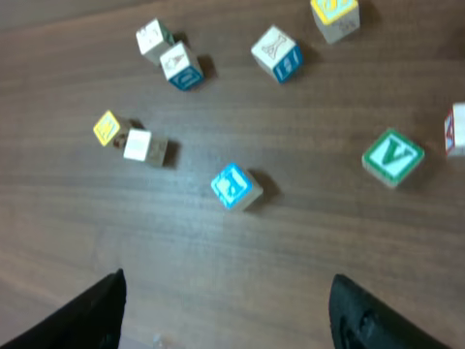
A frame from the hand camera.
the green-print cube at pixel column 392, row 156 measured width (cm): 3.0
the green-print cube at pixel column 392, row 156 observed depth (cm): 21.7
